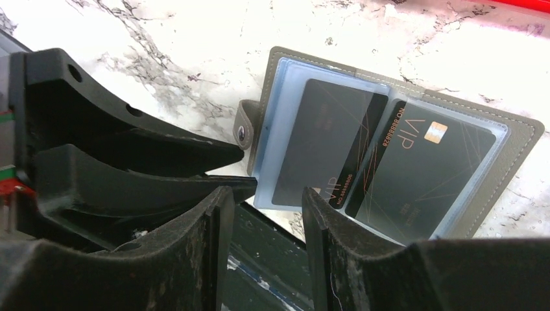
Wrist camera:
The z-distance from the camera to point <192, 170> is 18.2 cm.
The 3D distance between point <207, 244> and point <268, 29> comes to 15.6 cm.
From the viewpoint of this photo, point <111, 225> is 11.8 cm away.
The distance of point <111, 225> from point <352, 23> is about 17.0 cm.
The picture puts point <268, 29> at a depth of 19.5 cm.
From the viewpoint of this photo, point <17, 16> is 31.2 cm away.
